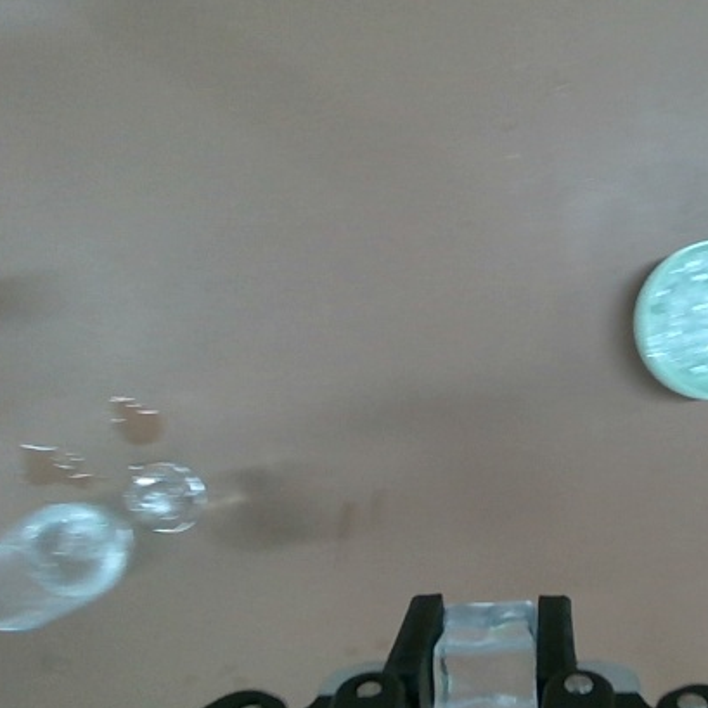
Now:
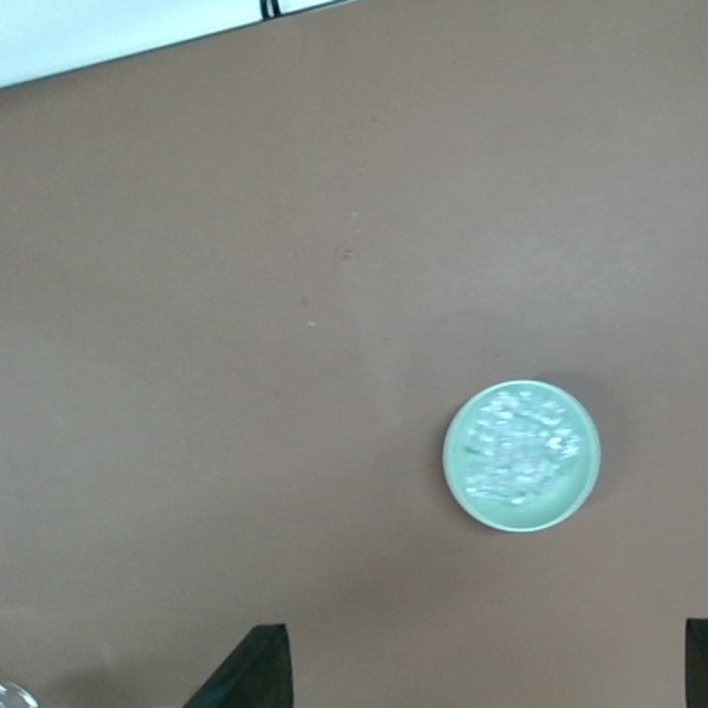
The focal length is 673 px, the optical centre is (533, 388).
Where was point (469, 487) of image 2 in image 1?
[653, 346]
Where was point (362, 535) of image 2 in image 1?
[532, 380]
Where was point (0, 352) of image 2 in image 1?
[206, 140]
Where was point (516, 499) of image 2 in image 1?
[698, 366]
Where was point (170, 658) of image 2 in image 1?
[330, 470]
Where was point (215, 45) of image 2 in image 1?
out of view
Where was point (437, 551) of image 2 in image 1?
[603, 408]
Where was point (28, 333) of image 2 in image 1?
[234, 124]
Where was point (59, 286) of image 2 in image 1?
[270, 79]
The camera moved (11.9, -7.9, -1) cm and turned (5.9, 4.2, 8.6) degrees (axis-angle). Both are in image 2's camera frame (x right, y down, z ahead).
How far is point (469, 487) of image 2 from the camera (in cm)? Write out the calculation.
Match in image 1: (653, 346)
Lens distortion: small
With the camera's turn undone = (653, 346) rotated by (-5.9, -4.2, -8.6) degrees = (600, 402)
Disparity in x = 600 - 469 = 131 px
Pixels from centre = 600 - 533 = 67 px
Depth = (focal length * move right - pixels from centre * move ahead) / disparity = (673 * 11.9 - 67 * (-1)) / 131 = (8008.7 - (-67)) / 131 = 8075.7 / 131 = 61.6 cm
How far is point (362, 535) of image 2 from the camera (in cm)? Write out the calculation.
Match in image 1: (532, 380)
Lens distortion: small
With the camera's turn undone = (532, 380) rotated by (-5.9, -4.2, -8.6) degrees = (487, 453)
Disparity in x = 487 - 362 = 125 px
Pixels from centre = 487 - 533 = -46 px
Depth = (focal length * move right - pixels from centre * move ahead) / disparity = (673 * 11.9 - (-46) * (-1)) / 125 = (8008.7 - 46) / 125 = 7962.7 / 125 = 63.7 cm
